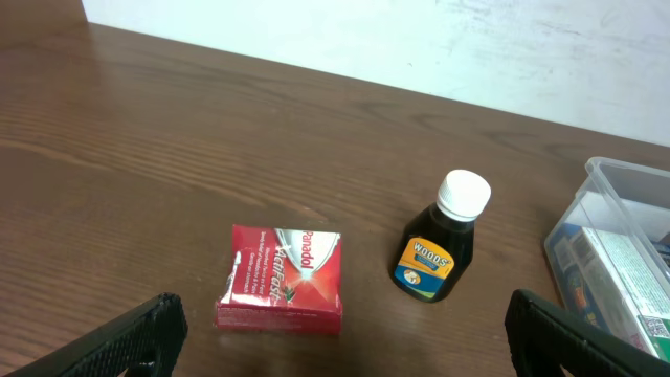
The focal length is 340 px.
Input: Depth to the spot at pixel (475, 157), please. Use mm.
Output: 459
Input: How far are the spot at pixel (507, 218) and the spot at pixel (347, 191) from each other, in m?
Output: 0.180
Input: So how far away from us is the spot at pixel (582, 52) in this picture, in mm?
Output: 511
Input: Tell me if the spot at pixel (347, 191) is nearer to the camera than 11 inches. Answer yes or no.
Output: No.
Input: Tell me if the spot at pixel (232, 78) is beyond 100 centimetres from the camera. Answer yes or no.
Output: No.
